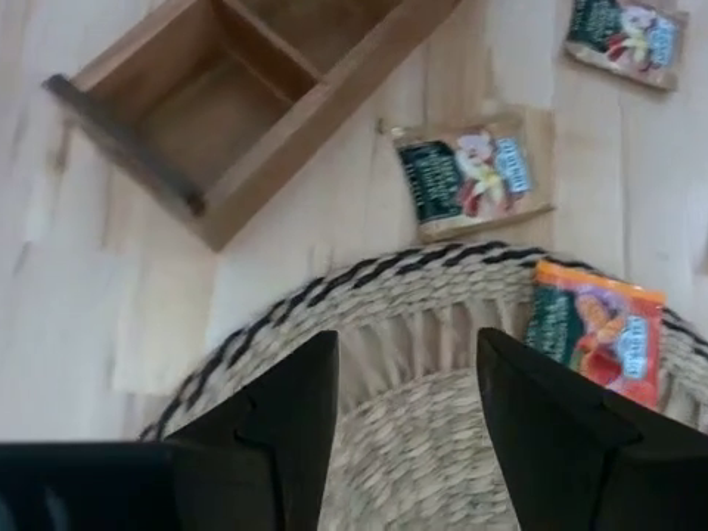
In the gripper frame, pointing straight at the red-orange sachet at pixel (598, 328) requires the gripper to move down.
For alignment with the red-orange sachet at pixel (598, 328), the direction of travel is right.
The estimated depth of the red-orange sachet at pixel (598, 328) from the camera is 24.2 centimetres.
